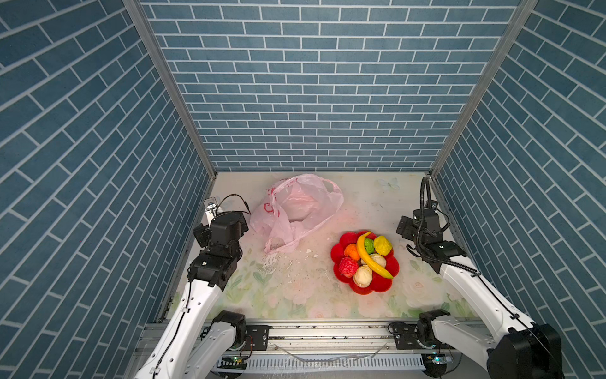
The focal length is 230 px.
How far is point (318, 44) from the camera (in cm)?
80.0
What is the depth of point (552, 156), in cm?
65.2
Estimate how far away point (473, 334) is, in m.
0.539
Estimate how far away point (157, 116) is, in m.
0.839
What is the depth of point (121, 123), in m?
0.675
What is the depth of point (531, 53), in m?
0.716
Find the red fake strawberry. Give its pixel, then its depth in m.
(347, 266), 0.833 m
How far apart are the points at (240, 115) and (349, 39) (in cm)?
52.8
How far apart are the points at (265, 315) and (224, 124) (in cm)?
80.8
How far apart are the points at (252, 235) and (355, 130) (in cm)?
65.8
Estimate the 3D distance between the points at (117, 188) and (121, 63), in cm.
36.4
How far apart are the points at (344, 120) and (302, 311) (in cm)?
79.0
